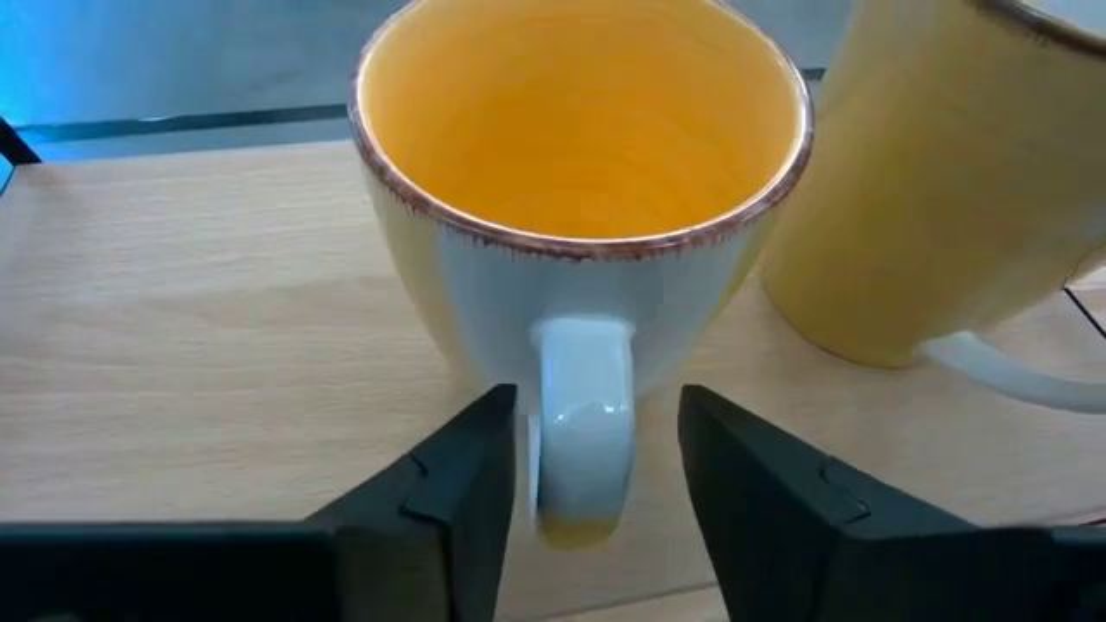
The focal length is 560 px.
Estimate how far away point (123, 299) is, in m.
0.199
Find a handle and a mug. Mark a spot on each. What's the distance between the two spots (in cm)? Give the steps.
Handle: pixel (584, 422), depth ≈ 8.1 cm
Mug: pixel (581, 128), depth ≈ 14.0 cm
Gap in the image plane ≈ 6.2 cm
Depth gap = 14.0 - 8.1 = 5.9 cm
Total distance = √(gap in the image plane² + depth gap²) = √(6.2² + 5.9²) = 8.6 cm
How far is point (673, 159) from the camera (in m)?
0.135
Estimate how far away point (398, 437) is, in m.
0.176
